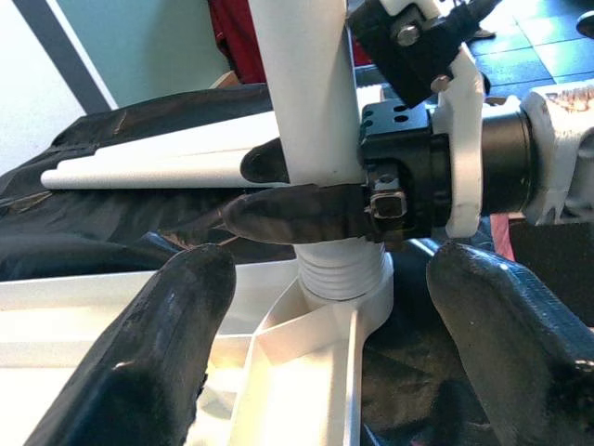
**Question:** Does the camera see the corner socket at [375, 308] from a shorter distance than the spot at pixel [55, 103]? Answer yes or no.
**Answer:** Yes.

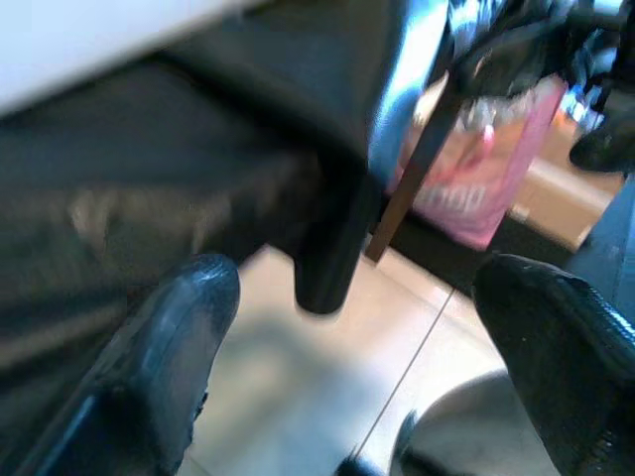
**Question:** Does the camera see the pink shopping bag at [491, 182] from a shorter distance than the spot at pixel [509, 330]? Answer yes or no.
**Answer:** No.

